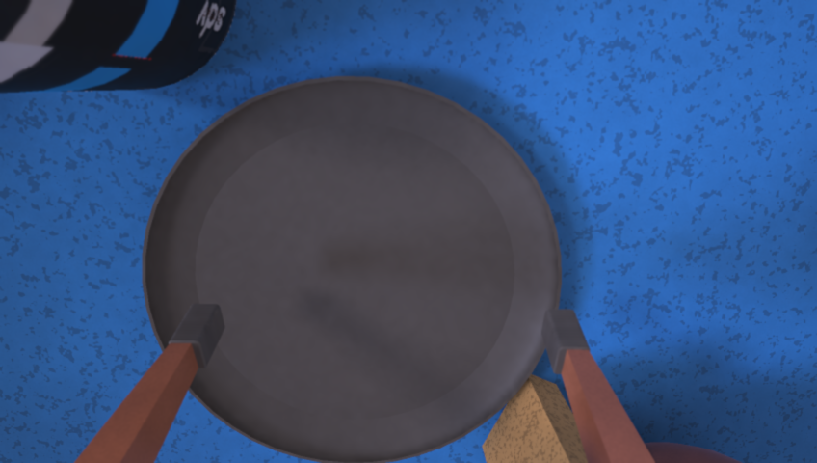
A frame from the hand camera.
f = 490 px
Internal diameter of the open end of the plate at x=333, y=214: 157 mm
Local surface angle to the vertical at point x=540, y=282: 64°
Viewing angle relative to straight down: 17°
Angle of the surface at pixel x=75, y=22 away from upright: 0°
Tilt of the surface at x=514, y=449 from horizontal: 90°
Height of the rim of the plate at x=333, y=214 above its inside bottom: 9 mm
